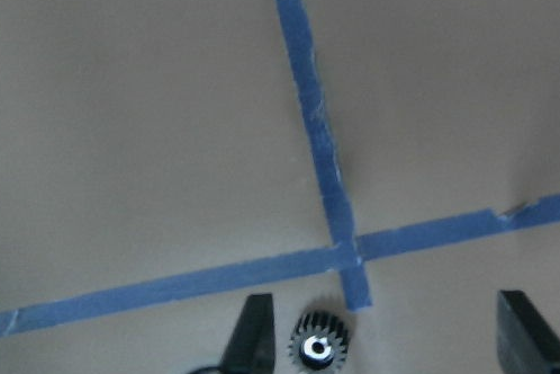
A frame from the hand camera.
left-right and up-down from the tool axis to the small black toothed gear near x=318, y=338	left 2.3 cm, down 2.8 cm
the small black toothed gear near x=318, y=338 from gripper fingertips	5.5 cm
